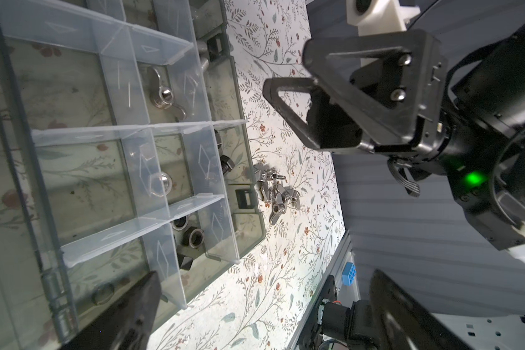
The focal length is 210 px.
I need to know whether the wing nut at [164, 96] is less than 10 cm from the hand's fingertips. Reply YES or NO.

NO

